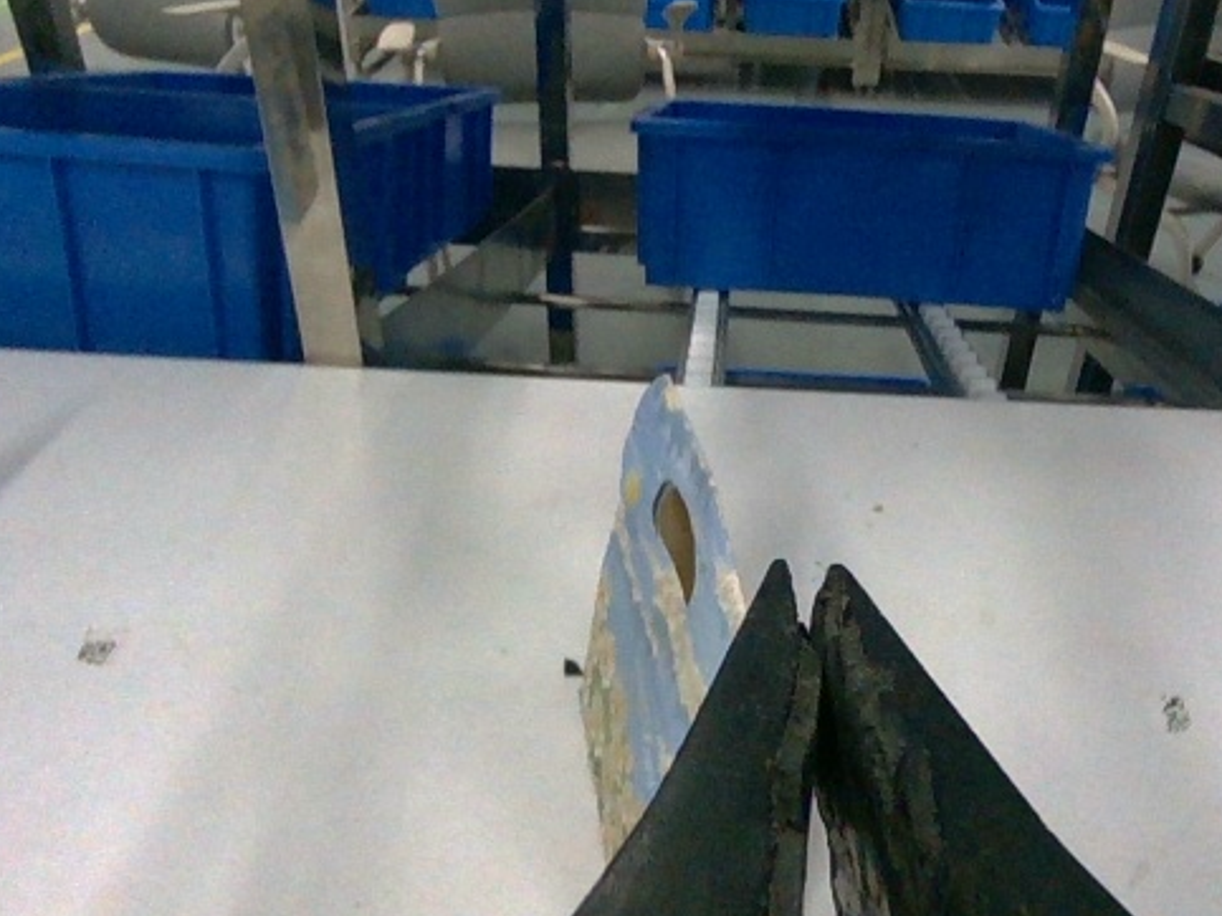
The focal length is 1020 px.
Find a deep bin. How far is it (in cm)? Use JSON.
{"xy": [912, 208], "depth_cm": 100.1}
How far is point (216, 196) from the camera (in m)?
0.666
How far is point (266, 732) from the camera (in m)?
0.408
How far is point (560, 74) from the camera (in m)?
1.222
